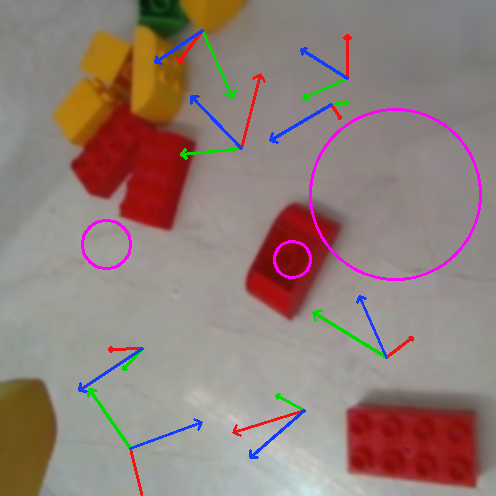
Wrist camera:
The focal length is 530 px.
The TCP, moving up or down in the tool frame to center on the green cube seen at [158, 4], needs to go 0.03m up.
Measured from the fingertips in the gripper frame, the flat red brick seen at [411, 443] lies 0.05m right, 0.15m down and 0.11m forward.
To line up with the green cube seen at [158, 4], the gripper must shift left.
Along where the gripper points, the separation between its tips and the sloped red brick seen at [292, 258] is 0.19m.
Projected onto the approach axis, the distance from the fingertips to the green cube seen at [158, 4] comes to 0.34m.
